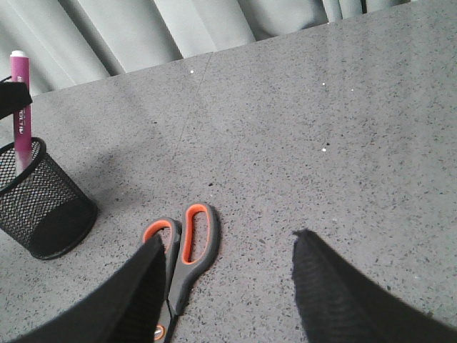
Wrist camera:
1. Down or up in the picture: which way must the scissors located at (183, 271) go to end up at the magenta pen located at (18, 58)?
up
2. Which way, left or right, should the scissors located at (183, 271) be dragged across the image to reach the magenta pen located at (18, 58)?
left
